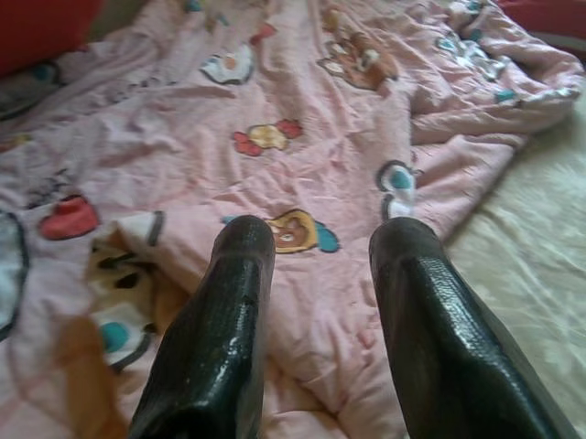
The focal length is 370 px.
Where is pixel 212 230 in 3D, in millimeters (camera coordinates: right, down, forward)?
(-72, 9, 333)

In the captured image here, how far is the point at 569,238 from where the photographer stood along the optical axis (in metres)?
0.494

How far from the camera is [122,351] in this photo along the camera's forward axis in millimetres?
279

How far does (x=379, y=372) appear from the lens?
10.67 inches

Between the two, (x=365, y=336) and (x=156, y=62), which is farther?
(x=156, y=62)

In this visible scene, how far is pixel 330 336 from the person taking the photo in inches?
11.46

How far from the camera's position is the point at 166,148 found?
502 mm

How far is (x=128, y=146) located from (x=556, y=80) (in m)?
0.780

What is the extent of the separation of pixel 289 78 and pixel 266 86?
0.043 m

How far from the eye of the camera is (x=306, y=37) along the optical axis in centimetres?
77.4

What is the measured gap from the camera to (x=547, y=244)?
0.483 meters

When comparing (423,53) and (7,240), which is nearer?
(7,240)

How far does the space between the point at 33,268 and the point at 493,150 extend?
61.3cm

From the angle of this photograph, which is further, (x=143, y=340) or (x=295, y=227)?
(x=295, y=227)

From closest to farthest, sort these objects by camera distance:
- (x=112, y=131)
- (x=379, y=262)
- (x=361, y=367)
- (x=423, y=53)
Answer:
1. (x=379, y=262)
2. (x=361, y=367)
3. (x=112, y=131)
4. (x=423, y=53)

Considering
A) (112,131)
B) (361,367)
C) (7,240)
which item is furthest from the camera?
(112,131)

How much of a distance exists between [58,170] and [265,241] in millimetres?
442

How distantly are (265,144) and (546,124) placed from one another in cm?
49.4

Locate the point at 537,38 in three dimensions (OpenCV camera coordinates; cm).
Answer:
(54.7, -40.5, 80.4)

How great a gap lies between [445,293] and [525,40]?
3.215 ft

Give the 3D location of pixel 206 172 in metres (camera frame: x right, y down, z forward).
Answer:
(-0.114, -0.064, 0.487)

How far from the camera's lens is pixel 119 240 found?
1.020 ft

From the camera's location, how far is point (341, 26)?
2.747 feet
